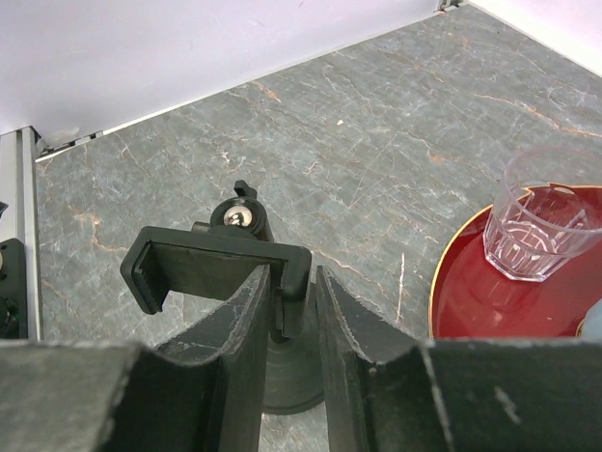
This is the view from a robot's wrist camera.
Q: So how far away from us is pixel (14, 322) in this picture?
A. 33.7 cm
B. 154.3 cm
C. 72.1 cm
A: A.
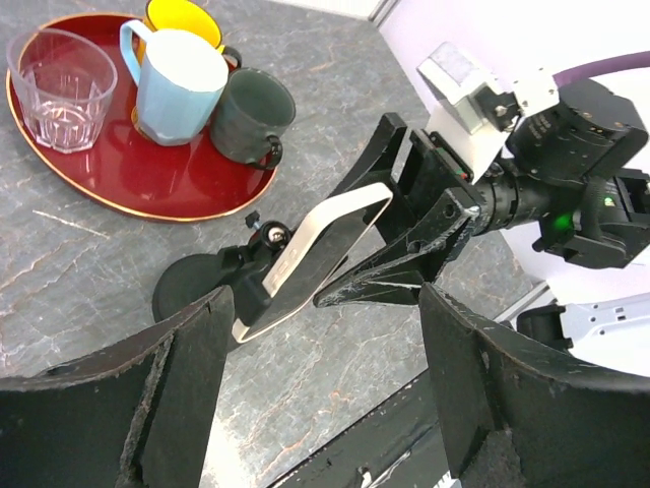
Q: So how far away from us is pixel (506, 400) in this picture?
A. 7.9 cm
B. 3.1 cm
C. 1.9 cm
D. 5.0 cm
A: A.
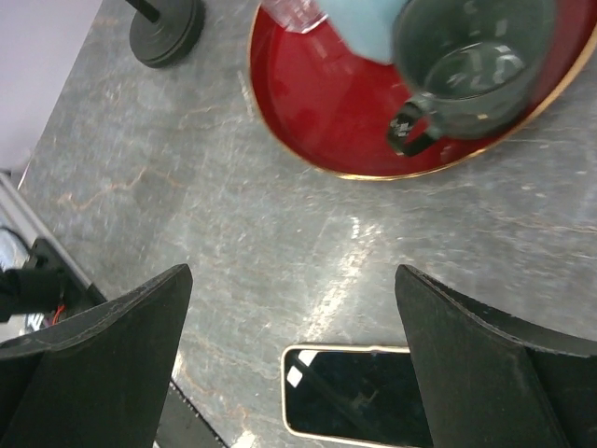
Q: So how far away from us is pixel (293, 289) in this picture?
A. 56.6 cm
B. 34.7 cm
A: B.
